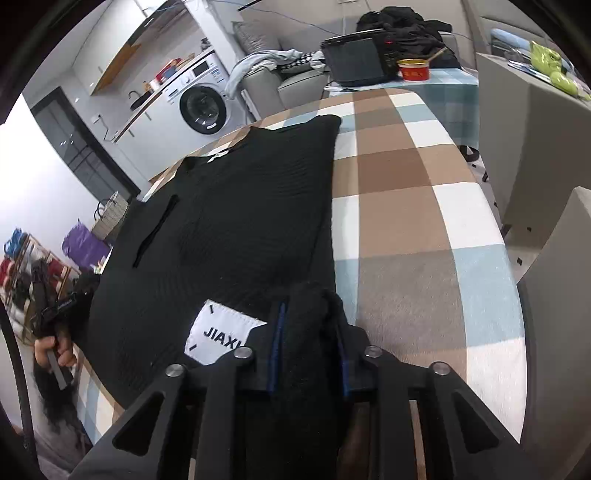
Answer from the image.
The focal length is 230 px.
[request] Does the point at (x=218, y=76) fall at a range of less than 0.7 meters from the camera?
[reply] No
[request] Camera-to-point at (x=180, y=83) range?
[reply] Maybe 1.30 meters.
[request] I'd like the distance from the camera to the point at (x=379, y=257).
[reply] Maybe 0.15 meters.
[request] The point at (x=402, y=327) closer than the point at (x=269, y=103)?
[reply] Yes
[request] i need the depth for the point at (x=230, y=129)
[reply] I'd estimate 1.76 meters.
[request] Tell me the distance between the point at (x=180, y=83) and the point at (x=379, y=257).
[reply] Somewhere around 2.17 meters.
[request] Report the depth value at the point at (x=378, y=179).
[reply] It's roughly 0.20 meters from the lens.
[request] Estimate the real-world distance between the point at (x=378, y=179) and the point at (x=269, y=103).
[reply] Just about 1.53 meters.
